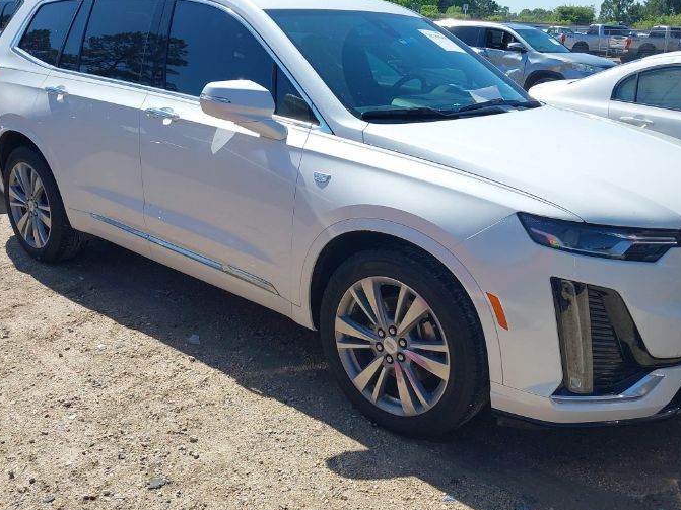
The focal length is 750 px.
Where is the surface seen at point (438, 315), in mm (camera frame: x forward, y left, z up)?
(2908, -384, -237)

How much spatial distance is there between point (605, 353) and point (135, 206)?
2689 millimetres

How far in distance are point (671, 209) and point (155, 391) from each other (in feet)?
8.10

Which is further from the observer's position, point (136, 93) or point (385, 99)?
point (136, 93)

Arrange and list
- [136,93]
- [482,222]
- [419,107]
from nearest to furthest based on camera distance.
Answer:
[482,222]
[419,107]
[136,93]

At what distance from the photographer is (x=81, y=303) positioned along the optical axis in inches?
186

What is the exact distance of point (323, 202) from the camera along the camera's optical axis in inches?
127

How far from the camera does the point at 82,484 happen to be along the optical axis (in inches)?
117

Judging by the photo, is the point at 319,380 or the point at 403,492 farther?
the point at 319,380

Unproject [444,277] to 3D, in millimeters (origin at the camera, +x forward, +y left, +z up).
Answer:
(2902, -404, -87)

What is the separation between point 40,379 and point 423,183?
2199 millimetres

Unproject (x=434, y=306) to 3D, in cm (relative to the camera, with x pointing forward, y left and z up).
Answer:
(291, -37, -20)

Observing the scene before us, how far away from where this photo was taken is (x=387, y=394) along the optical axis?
3.32 m

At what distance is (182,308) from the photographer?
15.3 ft

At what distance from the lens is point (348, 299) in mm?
3268

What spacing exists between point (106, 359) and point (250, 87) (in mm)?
1671

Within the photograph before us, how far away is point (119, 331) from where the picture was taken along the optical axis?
14.3ft

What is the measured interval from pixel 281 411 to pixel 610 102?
449cm

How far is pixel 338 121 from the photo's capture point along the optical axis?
10.8 ft

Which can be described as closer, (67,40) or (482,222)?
(482,222)

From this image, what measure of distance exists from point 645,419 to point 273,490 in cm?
145

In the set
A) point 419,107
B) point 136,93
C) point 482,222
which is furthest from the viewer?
point 136,93

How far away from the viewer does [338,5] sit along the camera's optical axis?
13.4 ft
